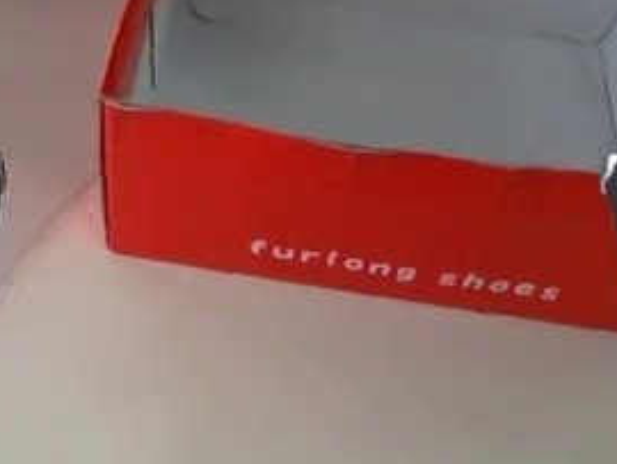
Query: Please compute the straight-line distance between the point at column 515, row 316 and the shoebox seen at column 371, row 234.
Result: 2.3 in
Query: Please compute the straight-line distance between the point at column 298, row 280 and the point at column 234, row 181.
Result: 1.9 in
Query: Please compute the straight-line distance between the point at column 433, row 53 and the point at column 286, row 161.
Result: 5.2 in
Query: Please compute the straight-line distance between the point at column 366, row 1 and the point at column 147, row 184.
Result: 5.7 in
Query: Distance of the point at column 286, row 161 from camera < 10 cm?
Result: no
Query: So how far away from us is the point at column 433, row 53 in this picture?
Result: 14.0 in
